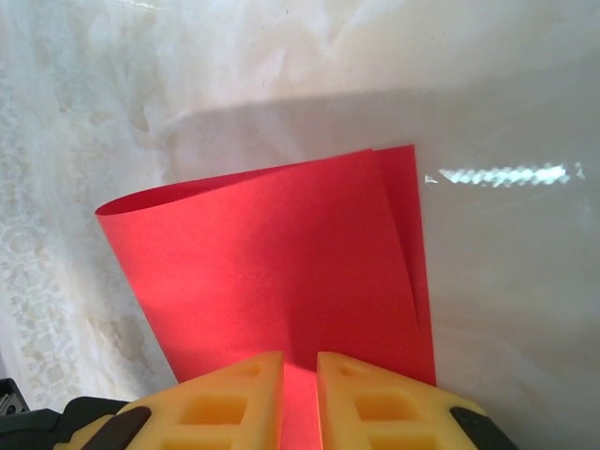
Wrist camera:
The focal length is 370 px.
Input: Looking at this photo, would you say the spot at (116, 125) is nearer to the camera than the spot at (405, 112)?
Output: no
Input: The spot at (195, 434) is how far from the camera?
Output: 0.057 m
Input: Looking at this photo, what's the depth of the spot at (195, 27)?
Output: 0.098 m
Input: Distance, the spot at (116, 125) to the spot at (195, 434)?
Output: 0.122 m
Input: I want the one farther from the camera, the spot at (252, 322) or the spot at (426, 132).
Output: the spot at (252, 322)
